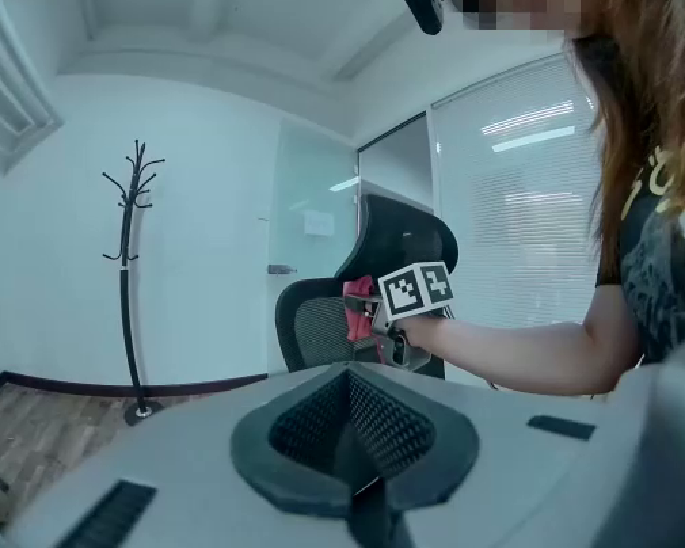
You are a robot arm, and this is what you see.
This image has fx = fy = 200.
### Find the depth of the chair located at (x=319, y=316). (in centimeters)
It's roughly 40.9 centimeters from the lens.

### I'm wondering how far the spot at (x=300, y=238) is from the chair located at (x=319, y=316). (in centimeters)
137.5 centimeters or so.

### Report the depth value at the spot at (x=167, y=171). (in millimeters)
The depth is 1074 millimeters.

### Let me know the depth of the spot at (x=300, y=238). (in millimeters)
Its depth is about 1690 millimeters.

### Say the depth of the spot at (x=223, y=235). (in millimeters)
The depth is 1356 millimeters.

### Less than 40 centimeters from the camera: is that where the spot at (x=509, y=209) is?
no

